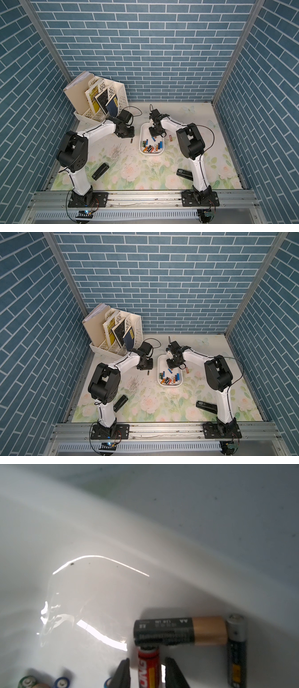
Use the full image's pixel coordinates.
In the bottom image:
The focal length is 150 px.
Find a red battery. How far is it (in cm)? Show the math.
Location: (149, 675)
Edge pixels: (138, 678), (159, 678)
Size in pixels = 159 − 138 = 21 px
Real size ≈ 1.2 cm
Depth = focal length × real size ÷ size in pixels = 150 × 1.2 ÷ 21 = 8.6 cm
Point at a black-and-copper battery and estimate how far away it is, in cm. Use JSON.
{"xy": [180, 631], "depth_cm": 8.2}
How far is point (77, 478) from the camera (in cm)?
8.8
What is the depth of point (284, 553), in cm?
7.8
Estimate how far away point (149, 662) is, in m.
0.09
